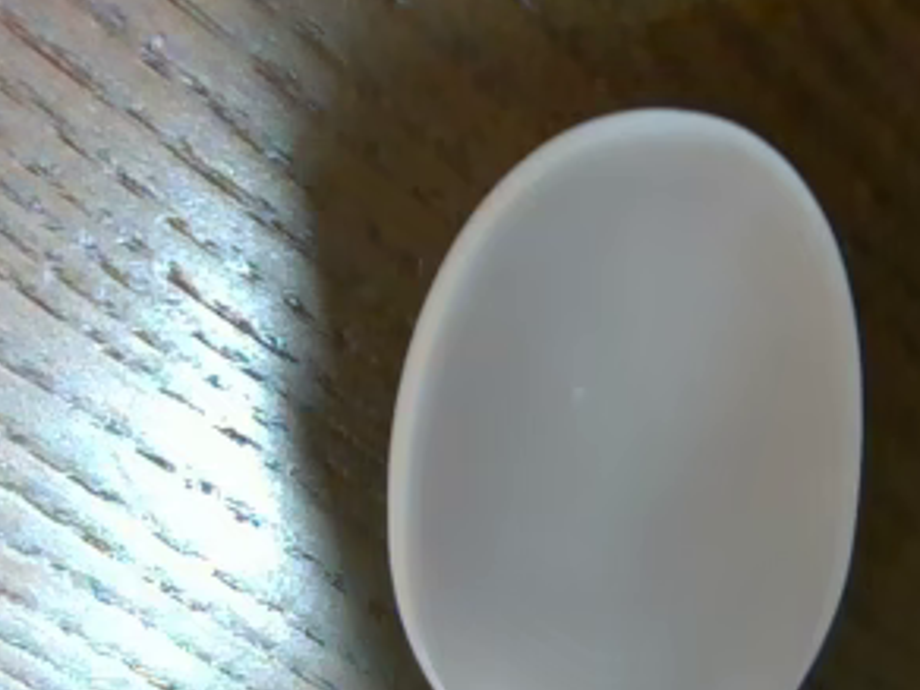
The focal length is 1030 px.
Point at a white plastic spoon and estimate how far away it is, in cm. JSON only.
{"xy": [628, 477], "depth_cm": 7.2}
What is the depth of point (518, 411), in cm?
7.0
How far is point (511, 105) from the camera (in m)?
0.067
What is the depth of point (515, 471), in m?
0.072
